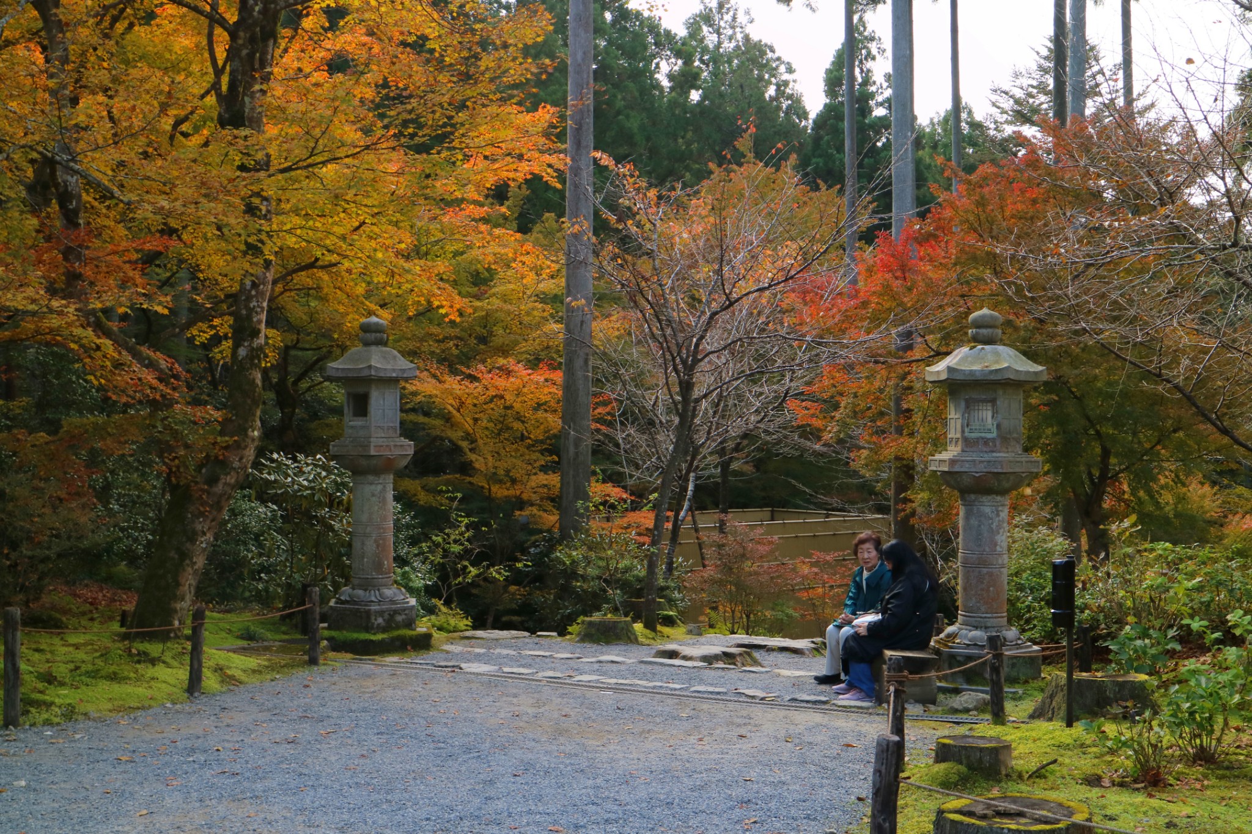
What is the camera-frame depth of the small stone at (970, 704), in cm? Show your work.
Edges: (948, 700), (988, 705)
Actual size across the line of sight ≈ 30.8 cm
Size in pixels = √((988 − 948)² + (705 − 700)²) = 40 px
Focal length ≈ 1060 px
Depth = focal length × actual size ÷ size in pixels = 1060 × 30.8 ÷ 40 = 816.2 cm
